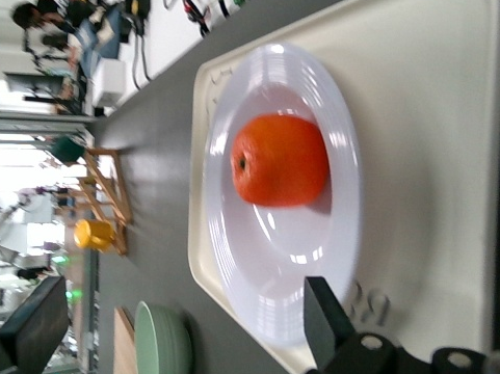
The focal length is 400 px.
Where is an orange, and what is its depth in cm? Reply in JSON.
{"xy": [283, 158], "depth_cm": 26.9}
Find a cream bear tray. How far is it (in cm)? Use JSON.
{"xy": [429, 158], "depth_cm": 21.1}
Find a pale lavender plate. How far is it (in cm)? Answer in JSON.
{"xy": [279, 260], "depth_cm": 34.3}
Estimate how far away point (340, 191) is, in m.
0.24
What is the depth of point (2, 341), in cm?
11.4
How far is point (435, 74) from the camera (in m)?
0.21
